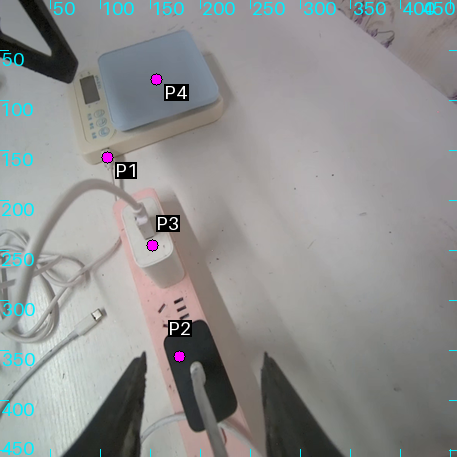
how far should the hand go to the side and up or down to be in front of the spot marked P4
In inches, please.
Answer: left: 2.1 / up: 3.9
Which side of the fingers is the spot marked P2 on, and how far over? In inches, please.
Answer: left: 0.5
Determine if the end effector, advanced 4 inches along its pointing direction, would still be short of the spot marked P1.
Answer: Yes
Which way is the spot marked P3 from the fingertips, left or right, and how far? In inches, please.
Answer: left: 1.2
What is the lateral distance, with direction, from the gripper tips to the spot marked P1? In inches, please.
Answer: left: 4.1
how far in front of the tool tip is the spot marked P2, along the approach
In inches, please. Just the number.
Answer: 1.4
